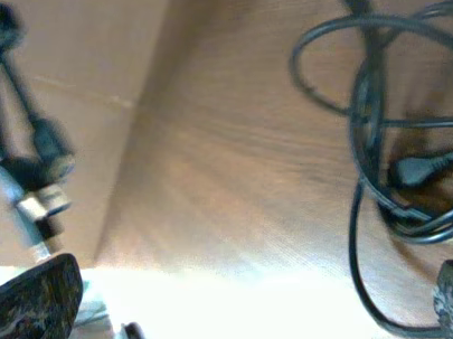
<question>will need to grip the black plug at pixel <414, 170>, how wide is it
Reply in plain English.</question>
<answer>Maybe 0.020 m.</answer>
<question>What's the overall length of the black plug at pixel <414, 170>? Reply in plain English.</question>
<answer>0.035 m.</answer>
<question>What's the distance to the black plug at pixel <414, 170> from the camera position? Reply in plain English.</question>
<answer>Approximately 0.234 m.</answer>
